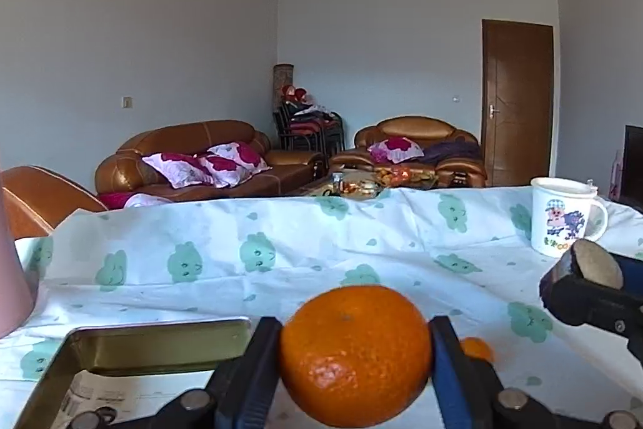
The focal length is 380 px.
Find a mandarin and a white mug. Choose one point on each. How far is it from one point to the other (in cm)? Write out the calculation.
Mandarin: pixel (356, 348), depth ≈ 9.7 cm
White mug: pixel (560, 204), depth ≈ 45.5 cm
Offset across the image ≈ 28.1 cm
Depth offset = 45.5 − 9.7 = 35.8 cm
Distance = √(offset across the image² + depth offset²) = √(28.1² + 35.8²) = 45.5 cm
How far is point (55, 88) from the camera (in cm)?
183.8
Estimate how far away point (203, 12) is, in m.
3.139
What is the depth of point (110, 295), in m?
0.360
